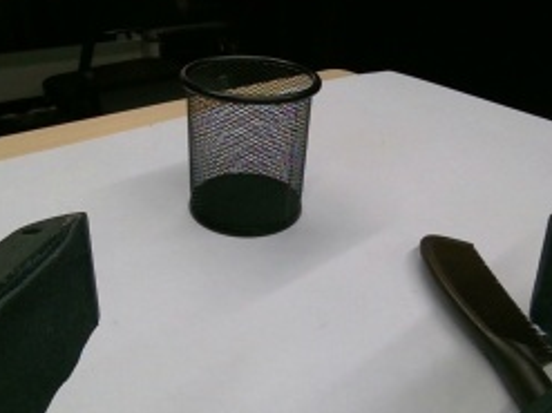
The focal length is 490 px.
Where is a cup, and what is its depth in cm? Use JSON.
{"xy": [242, 161], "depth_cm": 30.3}
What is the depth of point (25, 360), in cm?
7.1
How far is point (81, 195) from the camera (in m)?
0.364
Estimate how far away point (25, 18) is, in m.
1.715
